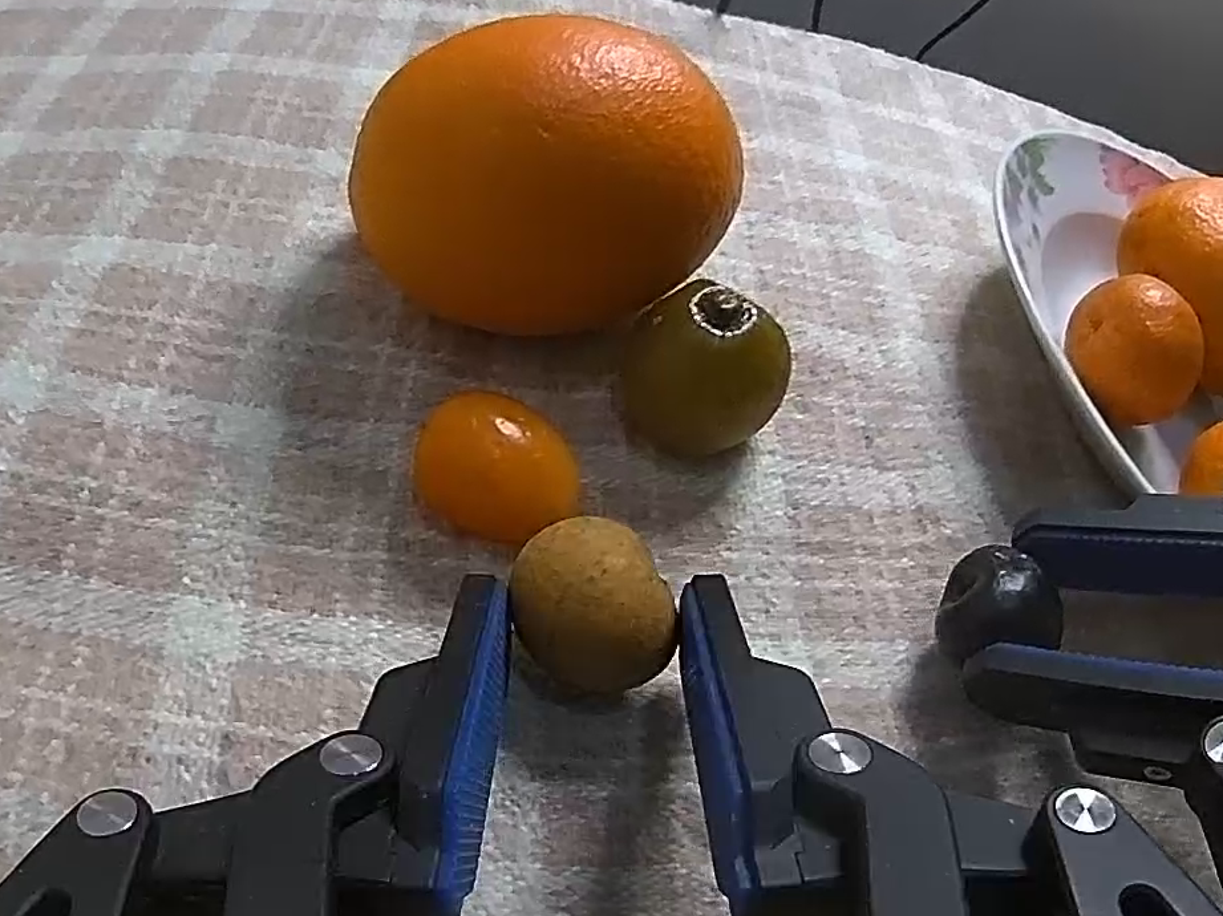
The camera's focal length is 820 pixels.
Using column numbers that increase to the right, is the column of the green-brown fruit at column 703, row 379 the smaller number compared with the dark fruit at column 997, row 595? Yes
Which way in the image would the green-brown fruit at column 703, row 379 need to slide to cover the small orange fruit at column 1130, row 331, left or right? Right
